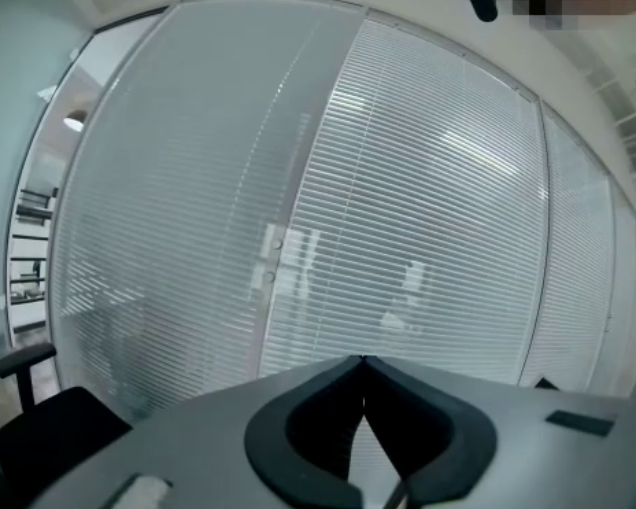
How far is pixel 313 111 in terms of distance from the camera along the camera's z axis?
2.055ft

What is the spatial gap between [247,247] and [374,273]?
386 mm

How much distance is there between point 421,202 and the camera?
0.608 metres

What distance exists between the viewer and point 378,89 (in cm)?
62.8

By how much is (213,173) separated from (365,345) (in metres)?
0.716

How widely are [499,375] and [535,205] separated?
76.7cm

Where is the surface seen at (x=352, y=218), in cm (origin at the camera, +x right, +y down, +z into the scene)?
(10.3, -10.8, 61.0)

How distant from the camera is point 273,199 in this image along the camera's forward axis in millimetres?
615

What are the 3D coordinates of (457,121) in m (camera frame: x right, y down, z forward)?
(0.529, -0.542, 0.618)

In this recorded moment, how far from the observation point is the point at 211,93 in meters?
0.627

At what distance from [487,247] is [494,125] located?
574 mm

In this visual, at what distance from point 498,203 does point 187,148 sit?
3.760 feet

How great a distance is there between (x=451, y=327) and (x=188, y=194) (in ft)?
3.183

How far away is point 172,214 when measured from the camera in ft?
2.009

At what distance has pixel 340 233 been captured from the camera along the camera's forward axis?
1.997 ft

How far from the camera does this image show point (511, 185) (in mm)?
601

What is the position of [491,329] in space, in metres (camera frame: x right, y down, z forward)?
(0.638, 0.291, 0.580)

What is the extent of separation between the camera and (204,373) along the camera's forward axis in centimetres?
59.4
